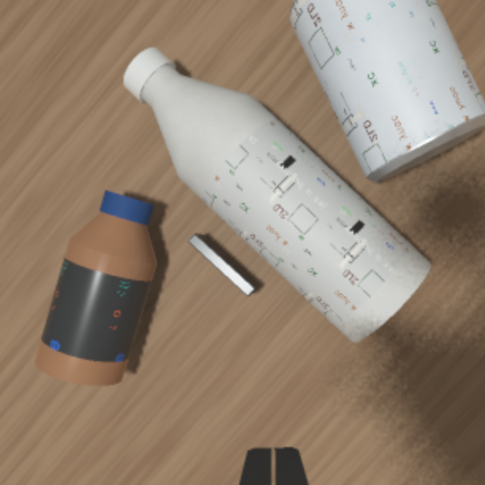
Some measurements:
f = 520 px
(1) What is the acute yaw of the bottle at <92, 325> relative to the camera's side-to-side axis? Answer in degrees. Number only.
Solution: 73
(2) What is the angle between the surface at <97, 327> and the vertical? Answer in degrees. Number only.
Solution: 64
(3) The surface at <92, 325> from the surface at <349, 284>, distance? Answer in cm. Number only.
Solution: 15
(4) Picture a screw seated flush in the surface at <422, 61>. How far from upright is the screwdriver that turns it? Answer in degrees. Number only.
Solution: 11
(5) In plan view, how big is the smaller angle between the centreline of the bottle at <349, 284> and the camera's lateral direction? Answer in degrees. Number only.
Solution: 43
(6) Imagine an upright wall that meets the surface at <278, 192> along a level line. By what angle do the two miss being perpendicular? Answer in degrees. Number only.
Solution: 1
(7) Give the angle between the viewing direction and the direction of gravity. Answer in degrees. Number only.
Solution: 7
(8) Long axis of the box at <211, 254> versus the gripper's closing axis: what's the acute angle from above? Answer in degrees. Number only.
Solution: 43
